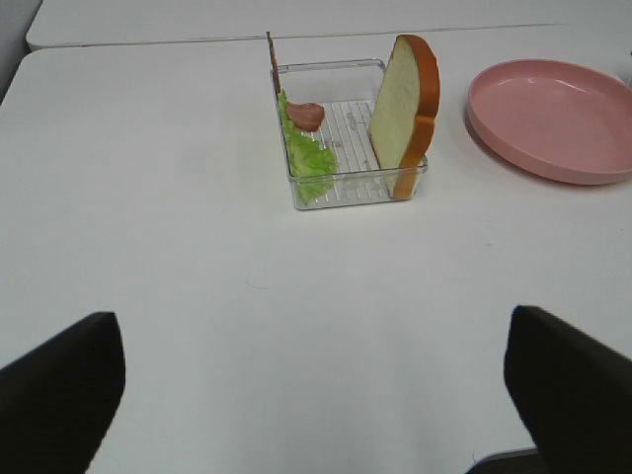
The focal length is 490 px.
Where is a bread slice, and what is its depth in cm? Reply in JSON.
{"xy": [407, 106], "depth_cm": 44.0}
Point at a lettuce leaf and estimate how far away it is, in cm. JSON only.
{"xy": [310, 160], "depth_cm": 51.6}
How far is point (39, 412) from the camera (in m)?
0.086
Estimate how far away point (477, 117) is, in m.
0.548
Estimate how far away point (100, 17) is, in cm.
72.8
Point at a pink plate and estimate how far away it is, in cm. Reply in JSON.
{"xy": [556, 118], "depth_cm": 58.4}
